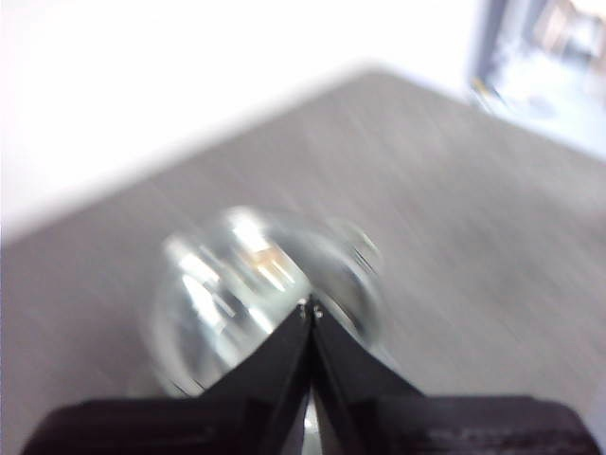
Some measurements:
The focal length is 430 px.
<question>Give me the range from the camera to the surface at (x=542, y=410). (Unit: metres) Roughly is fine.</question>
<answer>about 0.05 metres</answer>
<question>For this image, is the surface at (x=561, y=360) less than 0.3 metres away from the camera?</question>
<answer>no</answer>
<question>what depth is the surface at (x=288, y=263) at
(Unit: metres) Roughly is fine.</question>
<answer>about 0.43 metres</answer>
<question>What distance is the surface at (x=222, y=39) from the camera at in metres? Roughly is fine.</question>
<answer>about 0.85 metres</answer>
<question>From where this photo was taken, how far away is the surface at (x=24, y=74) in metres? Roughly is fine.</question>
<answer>about 0.62 metres</answer>
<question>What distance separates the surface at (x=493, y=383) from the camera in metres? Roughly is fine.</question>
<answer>about 0.52 metres</answer>
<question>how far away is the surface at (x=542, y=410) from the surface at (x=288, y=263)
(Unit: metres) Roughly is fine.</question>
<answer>about 0.38 metres</answer>
